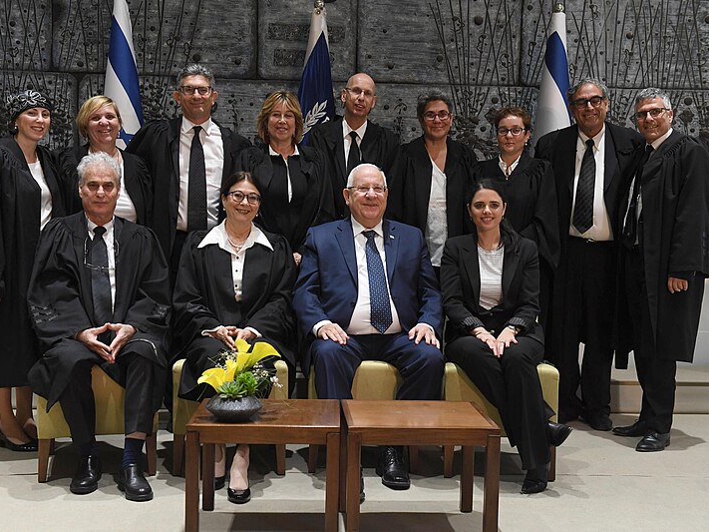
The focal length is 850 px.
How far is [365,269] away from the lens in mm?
4149

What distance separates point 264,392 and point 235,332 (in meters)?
0.48

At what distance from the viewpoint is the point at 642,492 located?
3745 mm

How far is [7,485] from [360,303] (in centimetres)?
177

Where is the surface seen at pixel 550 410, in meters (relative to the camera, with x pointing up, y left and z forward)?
(-0.64, -0.87, 3.79)

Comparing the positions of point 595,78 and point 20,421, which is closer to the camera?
point 20,421

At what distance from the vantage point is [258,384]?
316 cm

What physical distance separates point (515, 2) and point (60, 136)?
3.21 meters

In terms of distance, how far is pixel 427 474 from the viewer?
399cm

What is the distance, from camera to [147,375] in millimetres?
3713

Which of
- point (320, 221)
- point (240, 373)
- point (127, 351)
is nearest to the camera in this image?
point (240, 373)

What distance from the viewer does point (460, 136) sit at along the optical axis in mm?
5884

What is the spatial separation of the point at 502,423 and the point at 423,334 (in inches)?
21.2

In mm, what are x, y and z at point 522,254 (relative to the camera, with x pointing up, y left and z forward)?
(59, -824, 4189)

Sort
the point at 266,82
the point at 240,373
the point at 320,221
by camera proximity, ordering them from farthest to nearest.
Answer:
the point at 266,82, the point at 320,221, the point at 240,373

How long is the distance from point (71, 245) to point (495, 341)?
202 centimetres

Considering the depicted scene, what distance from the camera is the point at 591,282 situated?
15.7 feet

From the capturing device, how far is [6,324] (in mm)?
4134

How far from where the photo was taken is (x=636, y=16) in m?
5.88

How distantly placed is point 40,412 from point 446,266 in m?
2.01

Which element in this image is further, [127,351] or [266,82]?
[266,82]

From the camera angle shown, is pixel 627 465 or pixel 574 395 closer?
pixel 627 465

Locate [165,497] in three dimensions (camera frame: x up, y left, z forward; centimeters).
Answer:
(-97, 79, 355)
